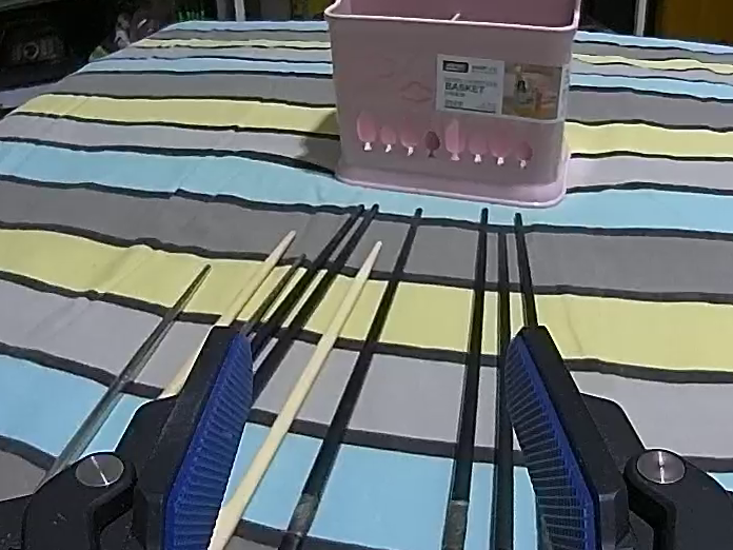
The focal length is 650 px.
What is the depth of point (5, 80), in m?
1.467
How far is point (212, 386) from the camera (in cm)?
9.8
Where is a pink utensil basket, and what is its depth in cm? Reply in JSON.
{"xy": [451, 42], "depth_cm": 35.1}
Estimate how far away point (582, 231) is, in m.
0.348
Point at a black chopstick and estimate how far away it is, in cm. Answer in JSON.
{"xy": [293, 536], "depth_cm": 20.2}
